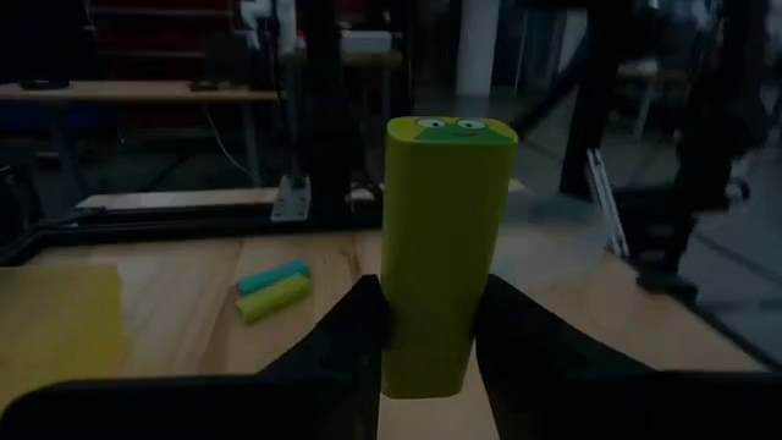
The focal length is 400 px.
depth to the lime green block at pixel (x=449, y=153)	7.4 cm
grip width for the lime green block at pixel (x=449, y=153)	2.3 cm
